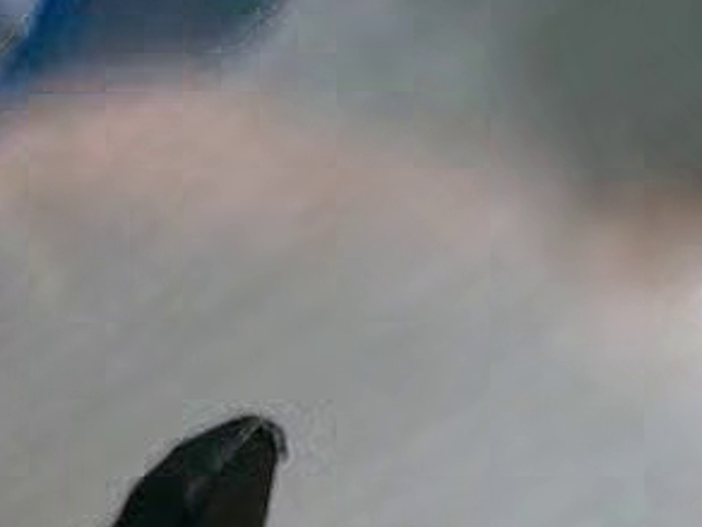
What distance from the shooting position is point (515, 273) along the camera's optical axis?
582 millimetres

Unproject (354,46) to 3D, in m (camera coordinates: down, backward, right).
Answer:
(-0.126, -0.581, 0.003)

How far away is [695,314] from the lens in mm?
557

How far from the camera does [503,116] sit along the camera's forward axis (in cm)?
56.5

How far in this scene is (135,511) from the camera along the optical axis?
8.7cm

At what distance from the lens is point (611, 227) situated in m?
0.560

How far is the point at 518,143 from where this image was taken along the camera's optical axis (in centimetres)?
56.5

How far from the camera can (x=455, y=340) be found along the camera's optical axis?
603 millimetres

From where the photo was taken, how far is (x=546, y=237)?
573mm

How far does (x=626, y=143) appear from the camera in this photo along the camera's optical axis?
54.7 cm
